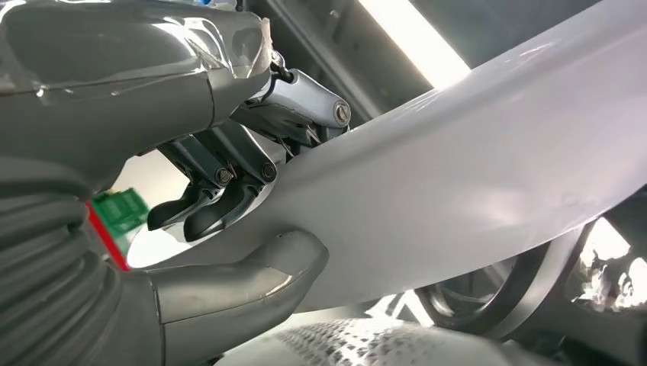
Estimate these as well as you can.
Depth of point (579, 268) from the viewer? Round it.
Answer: 6 inches
